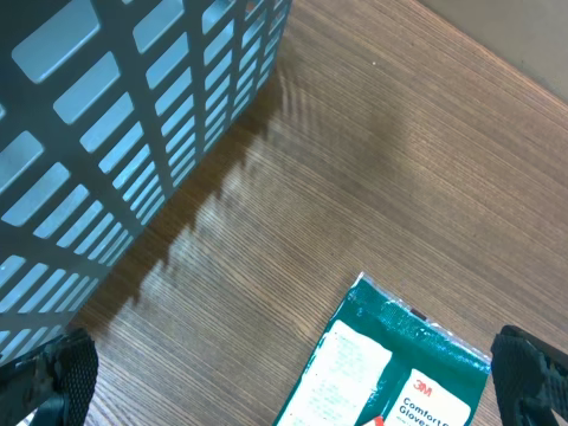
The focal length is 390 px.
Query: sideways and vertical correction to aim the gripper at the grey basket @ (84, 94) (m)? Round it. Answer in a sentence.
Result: To face the grey basket head-on, the hand should translate 0.07 meters left and 0.05 meters up.
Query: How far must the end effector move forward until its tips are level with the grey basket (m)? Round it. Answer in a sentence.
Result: The axial distance from the jaws to the grey basket is 0.06 meters.
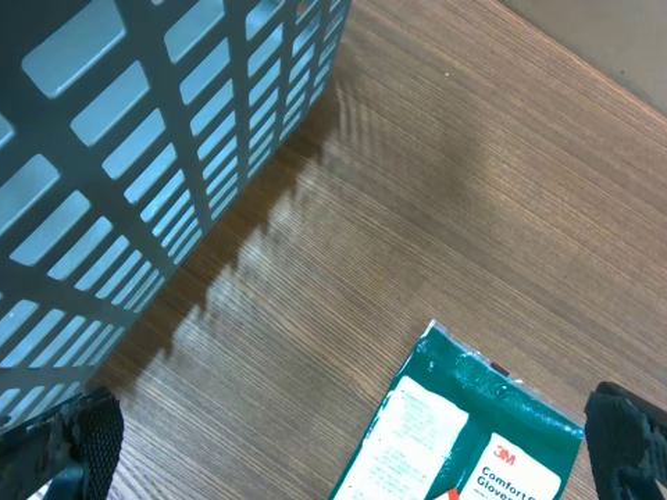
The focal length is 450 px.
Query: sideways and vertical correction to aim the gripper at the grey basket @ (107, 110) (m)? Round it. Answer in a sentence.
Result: To face the grey basket head-on, the hand should translate 0.07 meters left and 0.05 meters up.
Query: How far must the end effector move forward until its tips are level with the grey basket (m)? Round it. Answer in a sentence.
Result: The axial distance from the jaws to the grey basket is 0.06 meters.
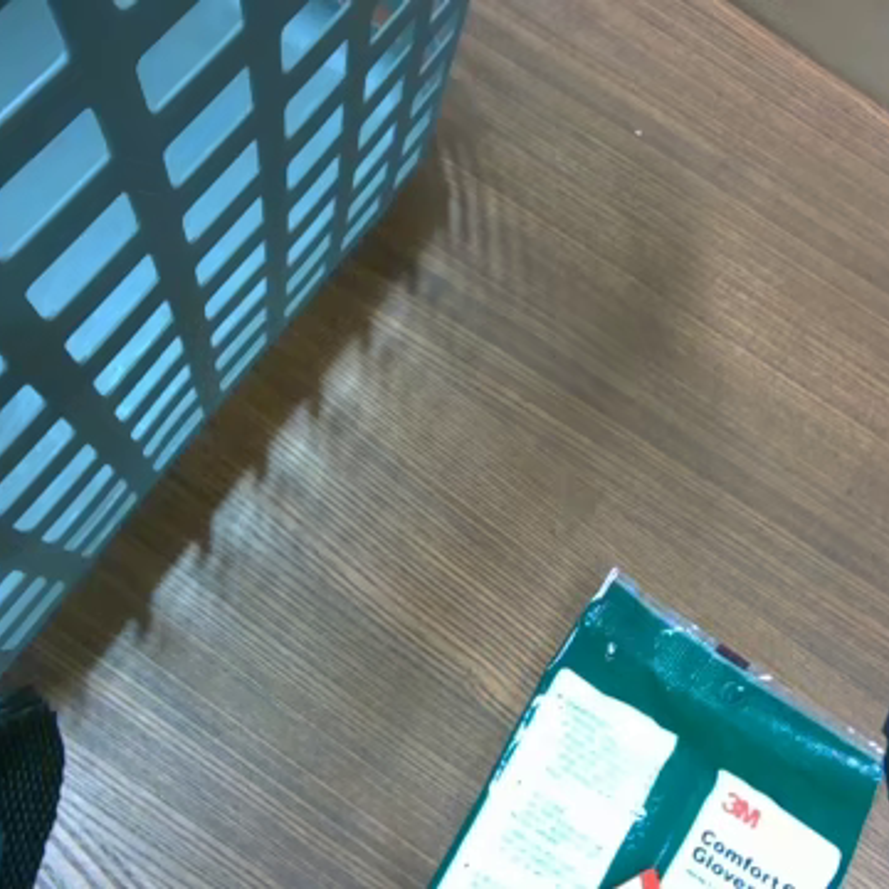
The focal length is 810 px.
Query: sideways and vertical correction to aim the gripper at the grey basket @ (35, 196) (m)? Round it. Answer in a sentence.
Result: To face the grey basket head-on, the hand should translate 0.07 meters left and 0.05 meters up.
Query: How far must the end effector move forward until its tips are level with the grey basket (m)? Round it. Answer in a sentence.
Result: The axial distance from the jaws to the grey basket is 0.06 meters.
